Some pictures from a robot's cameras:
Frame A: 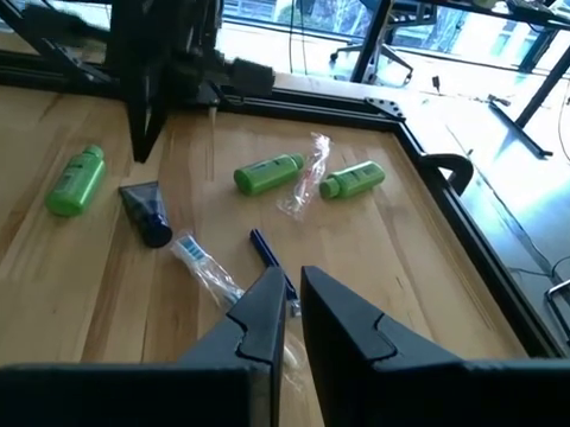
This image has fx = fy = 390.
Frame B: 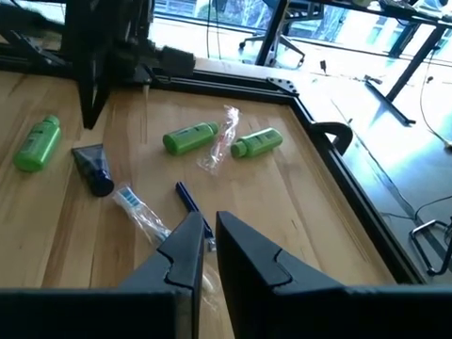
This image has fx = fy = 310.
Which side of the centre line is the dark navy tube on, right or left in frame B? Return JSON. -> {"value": "left"}
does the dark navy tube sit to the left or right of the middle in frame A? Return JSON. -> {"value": "left"}
